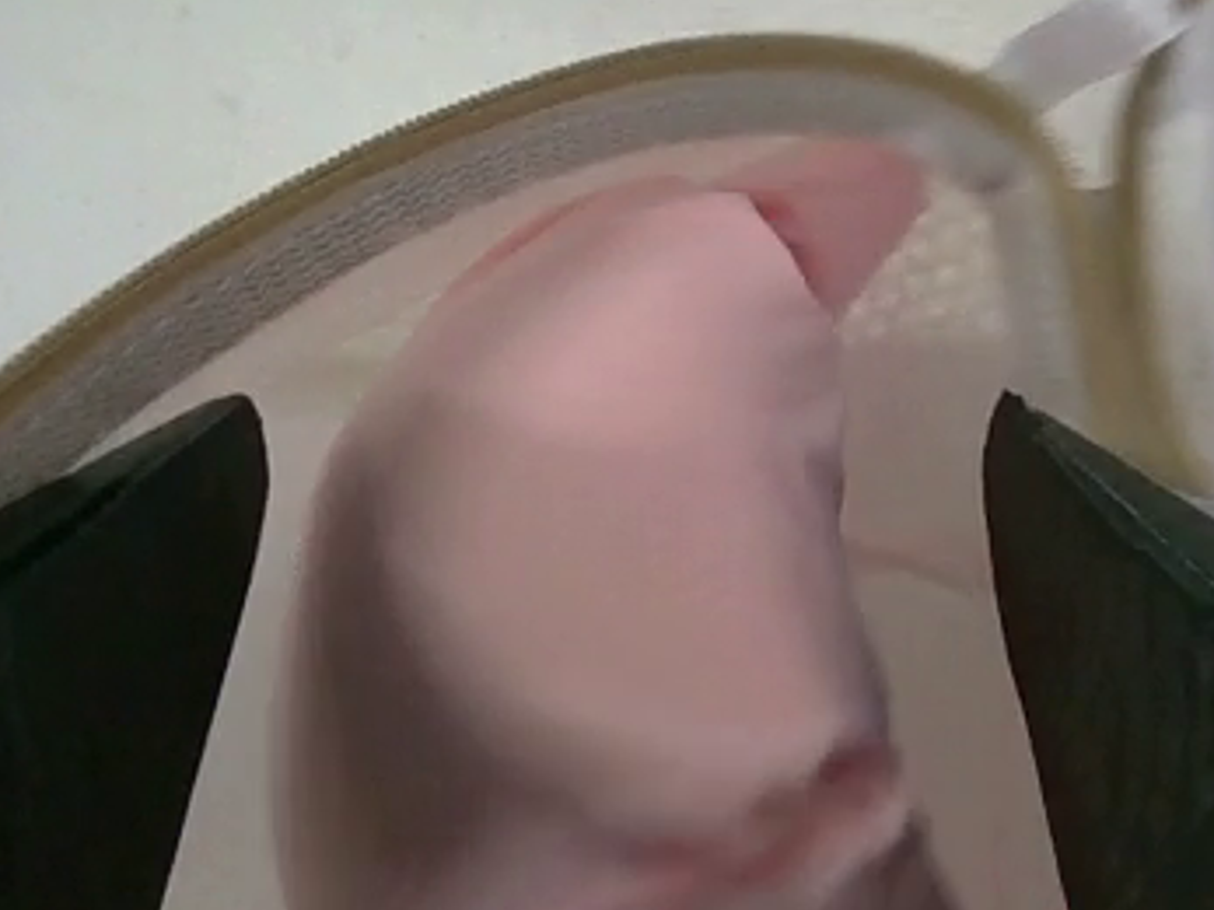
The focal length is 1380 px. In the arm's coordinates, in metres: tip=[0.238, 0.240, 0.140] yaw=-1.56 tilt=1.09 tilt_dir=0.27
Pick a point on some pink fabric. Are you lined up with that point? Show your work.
Pink fabric: pixel (610, 869)
Spot straight below the gripper: (615, 439)
Gap right in the picture ≈ 0.002 m
Gap up in the picture ≈ -0.043 m
Picture right, in the arm's axes = (cos(yaw), sin(yaw)) = (cos(-1.56), sin(-1.56)) = (0.011, -1.000)
Picture up, in the arm's axes = (-sin(yaw), cos(yaw)) = (1.000, 0.011)
Move = gap right × picture right + gap up × picture up = 0.002 × (0.011, -1.000) + (-0.043) × (1.000, 0.011) = (-0.043, -0.002) m
New position = tip + move = (0.238, 0.240) + (-0.043, -0.002) = (0.195, 0.238) m
Distance to move = √((-0.043)² + (-0.002)²) = 0.043 m
Lined up (within 0.02 m)? 0.043 ≥ 0.02, so no
